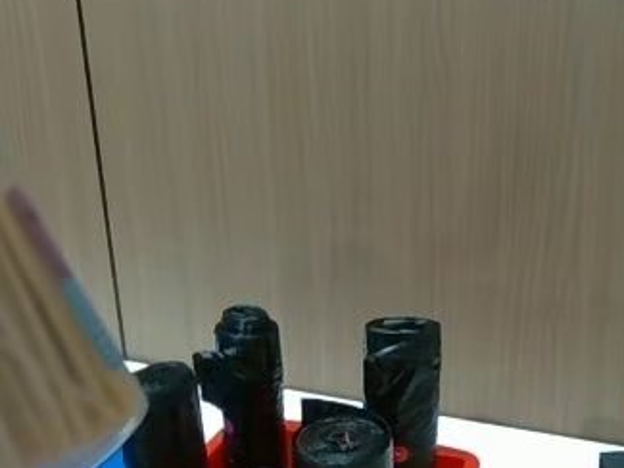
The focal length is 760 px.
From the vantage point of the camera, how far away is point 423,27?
55.4 cm

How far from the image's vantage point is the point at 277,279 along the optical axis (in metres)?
0.675

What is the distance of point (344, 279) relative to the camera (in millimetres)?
646

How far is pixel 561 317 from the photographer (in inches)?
22.39

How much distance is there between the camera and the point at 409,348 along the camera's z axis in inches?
16.60

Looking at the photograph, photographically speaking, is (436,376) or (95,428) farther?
(436,376)

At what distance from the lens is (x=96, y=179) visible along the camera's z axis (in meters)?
0.728

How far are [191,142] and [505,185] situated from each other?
27.6 centimetres

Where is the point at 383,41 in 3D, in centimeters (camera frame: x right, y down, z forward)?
(5.4, -14.6, 57.2)

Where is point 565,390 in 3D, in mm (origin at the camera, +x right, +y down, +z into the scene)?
(204, 127, 586)

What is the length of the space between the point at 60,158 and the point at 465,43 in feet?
1.310

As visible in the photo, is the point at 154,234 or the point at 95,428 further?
the point at 154,234

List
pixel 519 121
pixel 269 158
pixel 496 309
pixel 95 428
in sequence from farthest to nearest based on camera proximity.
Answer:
pixel 269 158 → pixel 496 309 → pixel 519 121 → pixel 95 428

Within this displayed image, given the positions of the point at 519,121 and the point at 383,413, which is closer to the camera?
the point at 383,413

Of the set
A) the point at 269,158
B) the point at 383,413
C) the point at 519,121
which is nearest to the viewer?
the point at 383,413

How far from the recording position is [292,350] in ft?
2.267

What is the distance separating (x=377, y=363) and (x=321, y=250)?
0.233m

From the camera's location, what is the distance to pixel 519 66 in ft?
1.734

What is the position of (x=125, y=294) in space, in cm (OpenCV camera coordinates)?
(-17.5, 5.8, 75.3)

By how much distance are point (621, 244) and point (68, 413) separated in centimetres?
46.5

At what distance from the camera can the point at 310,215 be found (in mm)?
644

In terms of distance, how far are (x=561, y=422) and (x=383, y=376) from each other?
251 mm

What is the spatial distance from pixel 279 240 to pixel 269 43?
0.541ft
